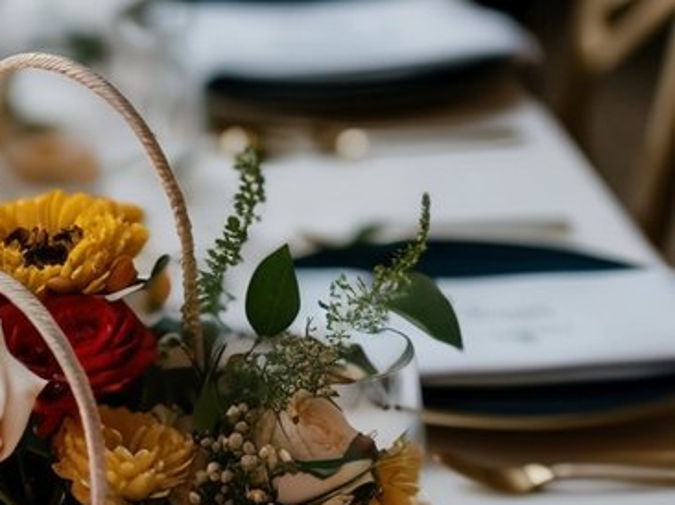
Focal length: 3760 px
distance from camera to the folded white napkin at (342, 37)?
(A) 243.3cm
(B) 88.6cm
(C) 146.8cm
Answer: A
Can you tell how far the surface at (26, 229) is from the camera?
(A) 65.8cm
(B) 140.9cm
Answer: B
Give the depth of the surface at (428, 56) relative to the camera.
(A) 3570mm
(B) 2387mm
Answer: B
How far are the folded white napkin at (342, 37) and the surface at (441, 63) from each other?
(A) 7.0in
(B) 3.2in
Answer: B
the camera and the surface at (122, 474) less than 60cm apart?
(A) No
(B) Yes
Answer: A
